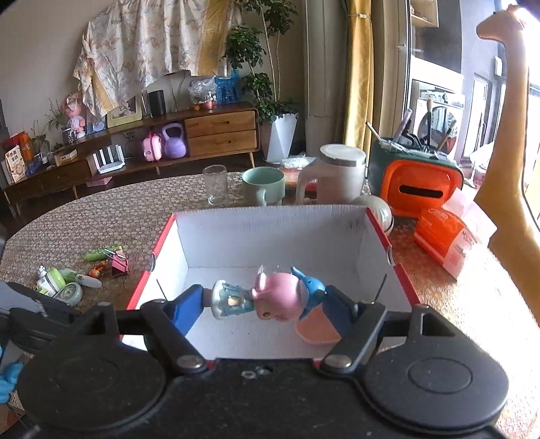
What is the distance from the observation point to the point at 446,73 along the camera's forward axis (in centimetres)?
123.6

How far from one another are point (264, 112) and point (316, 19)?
0.79 metres

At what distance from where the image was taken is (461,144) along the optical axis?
162.1 cm

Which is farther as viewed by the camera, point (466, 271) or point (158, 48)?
point (158, 48)

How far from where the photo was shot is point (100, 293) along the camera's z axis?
34.2cm

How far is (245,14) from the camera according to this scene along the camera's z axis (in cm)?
131.0

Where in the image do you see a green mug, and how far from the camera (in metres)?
[264, 185], 0.447 metres

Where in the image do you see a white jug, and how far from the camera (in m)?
[334,176], 0.412 m

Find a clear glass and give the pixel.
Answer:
[215, 183]

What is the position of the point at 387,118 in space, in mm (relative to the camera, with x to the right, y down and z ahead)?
(808, -748, 1409)

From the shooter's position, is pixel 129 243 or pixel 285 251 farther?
pixel 129 243

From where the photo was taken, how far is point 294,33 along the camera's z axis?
4.578ft

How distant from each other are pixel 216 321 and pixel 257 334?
0.186ft

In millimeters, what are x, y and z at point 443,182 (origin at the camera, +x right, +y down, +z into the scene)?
(340, -92, 388)

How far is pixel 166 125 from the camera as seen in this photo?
1589 millimetres

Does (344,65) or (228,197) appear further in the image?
(344,65)

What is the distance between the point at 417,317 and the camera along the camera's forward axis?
7.4 centimetres

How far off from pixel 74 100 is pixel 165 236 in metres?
2.07

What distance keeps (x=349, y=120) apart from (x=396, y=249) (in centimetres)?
132.2

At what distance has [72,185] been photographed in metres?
1.58

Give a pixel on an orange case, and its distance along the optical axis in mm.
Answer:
(417,188), 407 mm
